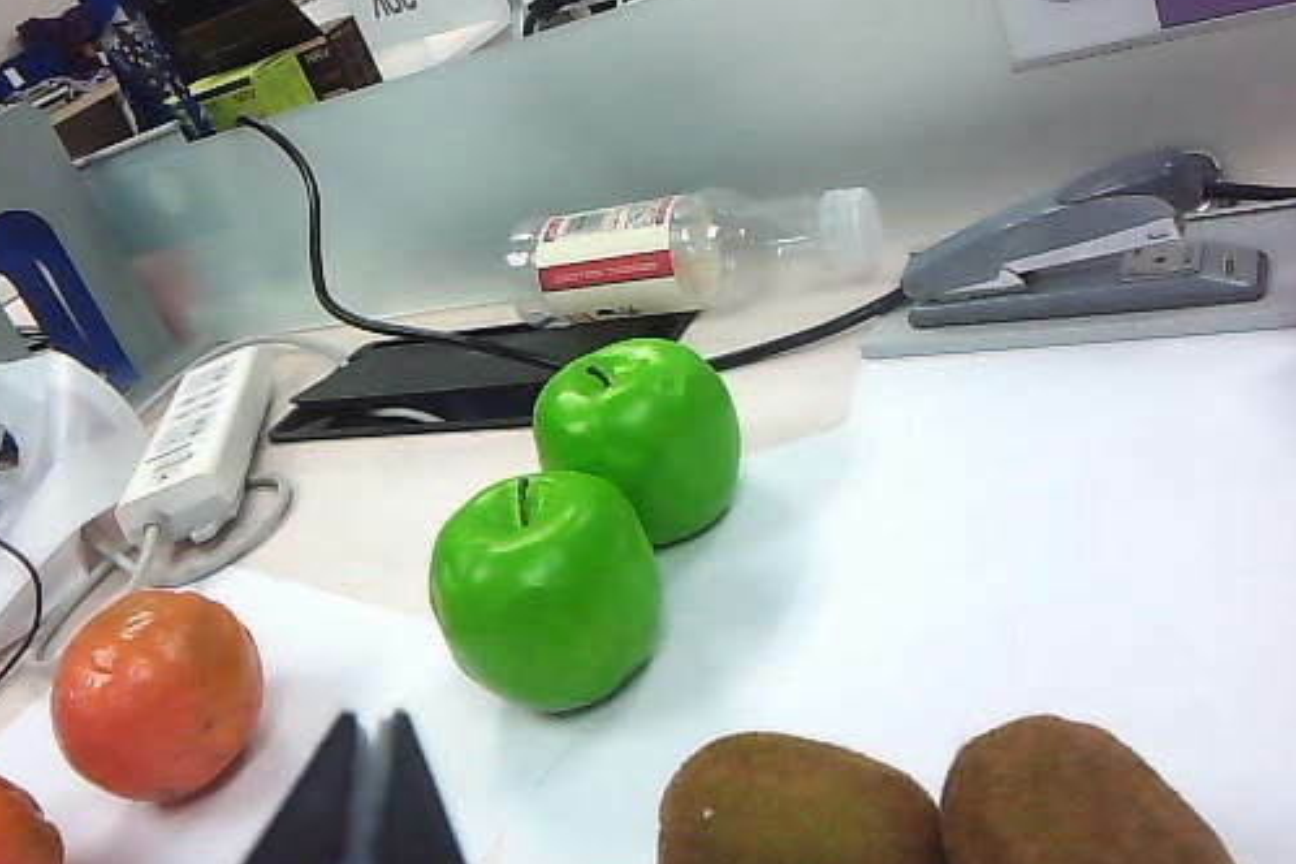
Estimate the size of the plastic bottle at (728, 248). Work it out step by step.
True size ≈ 20.6 cm
Endpoints: (506, 265), (880, 238)
Size in pixels = √((880 − 506)² + (265 − 238)²) = 375 px
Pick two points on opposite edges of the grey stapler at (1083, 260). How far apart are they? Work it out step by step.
True size ≈ 5.6 cm
Endpoints: (1077, 179), (1088, 314)
Size in pixels = √((1088 − 1077)² + (314 − 179)²) = 135 px
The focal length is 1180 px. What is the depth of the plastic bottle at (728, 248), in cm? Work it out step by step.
Distance = focal length × true size ÷ size in pixels = 1180 × 20.6 ÷ 375 = 64.8 cm
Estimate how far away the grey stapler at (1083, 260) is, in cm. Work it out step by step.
Distance = focal length × true size ÷ size in pixels = 1180 × 5.6 ÷ 135 = 48.9 cm
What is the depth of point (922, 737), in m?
0.343
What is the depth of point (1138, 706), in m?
0.322
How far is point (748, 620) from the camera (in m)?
0.416
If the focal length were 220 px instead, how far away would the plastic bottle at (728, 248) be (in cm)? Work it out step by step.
Distance = focal length × true size ÷ size in pixels = 220 × 20.6 ÷ 375 = 12.1 cm
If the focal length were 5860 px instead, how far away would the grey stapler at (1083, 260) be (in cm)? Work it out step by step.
Distance = focal length × true size ÷ size in pixels = 5860 × 5.6 ÷ 135 = 243.1 cm
